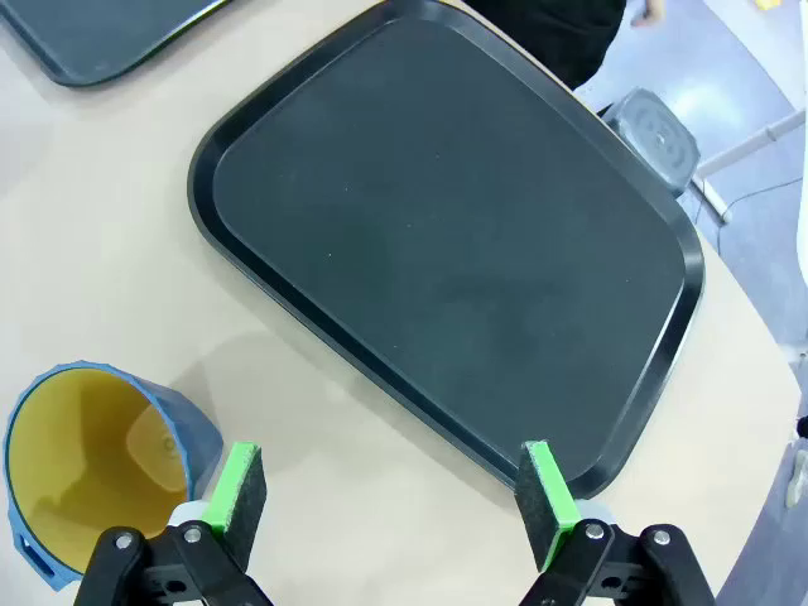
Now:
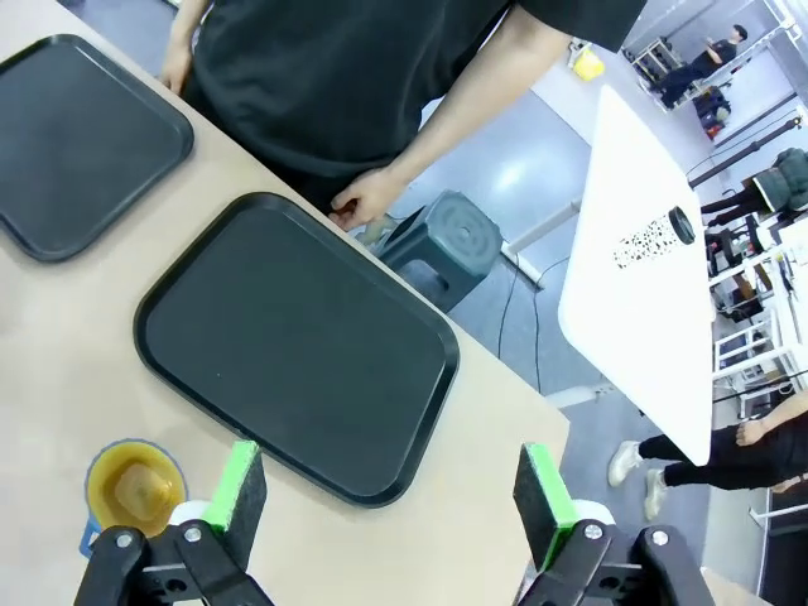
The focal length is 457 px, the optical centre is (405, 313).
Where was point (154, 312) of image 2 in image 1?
[231, 150]
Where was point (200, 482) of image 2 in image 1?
[271, 438]
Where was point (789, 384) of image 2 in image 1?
out of view
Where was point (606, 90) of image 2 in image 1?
out of view
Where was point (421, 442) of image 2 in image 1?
[644, 402]
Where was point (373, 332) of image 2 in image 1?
[588, 216]
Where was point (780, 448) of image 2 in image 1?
out of view
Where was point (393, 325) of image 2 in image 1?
[616, 209]
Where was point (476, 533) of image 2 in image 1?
hidden
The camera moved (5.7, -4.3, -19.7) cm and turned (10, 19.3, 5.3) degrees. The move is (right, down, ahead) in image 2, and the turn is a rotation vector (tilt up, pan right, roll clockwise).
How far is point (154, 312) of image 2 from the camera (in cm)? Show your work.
Match in image 1: (231, 150)
Lens distortion: too large to triangulate
Estimated depth ≈ 41.6 cm
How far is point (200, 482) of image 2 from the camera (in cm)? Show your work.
Match in image 1: (271, 438)
Lens distortion: too large to triangulate
Estimated depth ≈ 38.6 cm
